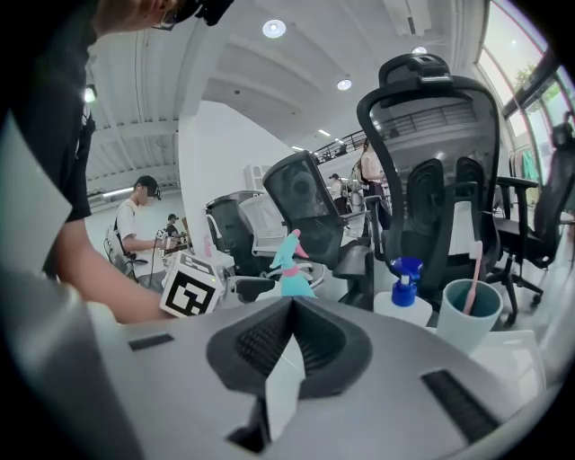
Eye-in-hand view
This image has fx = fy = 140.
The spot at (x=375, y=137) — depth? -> Looks like 337mm.
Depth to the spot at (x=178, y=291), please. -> Approximately 123mm.
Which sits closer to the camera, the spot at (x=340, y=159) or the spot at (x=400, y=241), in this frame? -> The spot at (x=400, y=241).
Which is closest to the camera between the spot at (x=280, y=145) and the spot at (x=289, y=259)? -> Looks like the spot at (x=289, y=259).
